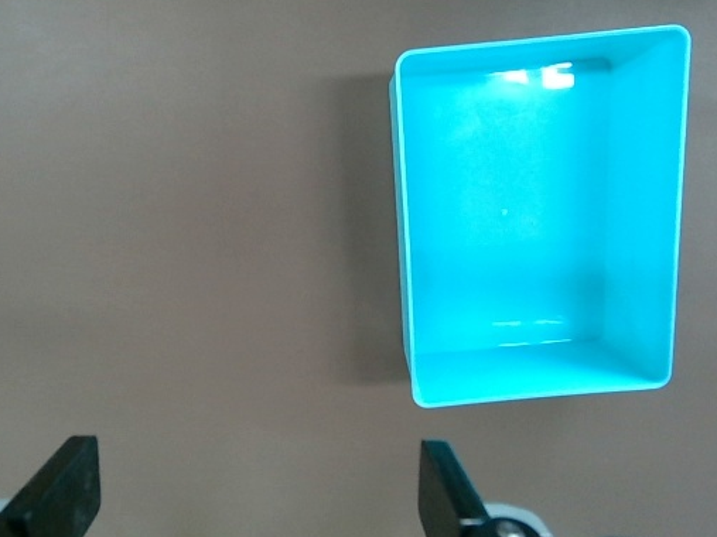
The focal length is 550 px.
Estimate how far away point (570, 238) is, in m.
0.578
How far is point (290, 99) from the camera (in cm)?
55.1
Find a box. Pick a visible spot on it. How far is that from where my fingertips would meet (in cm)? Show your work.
Where the fingertips would meet: at (264, 451), depth: about 16.4 cm
Box: at (538, 215), depth: about 57.4 cm
Ahead = object depth - fingertip depth = 57.4 - 16.4 = 41.0 cm
Right of the fingertips: about 26.1 cm
Down from the fingertips: about -9.9 cm
Distance = sqrt(ahead^2 + right^2 + down^2) = sqrt(41.0^2 + 26.1^2 + (-9.9)^2) = 49.6 cm
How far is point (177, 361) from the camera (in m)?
0.610
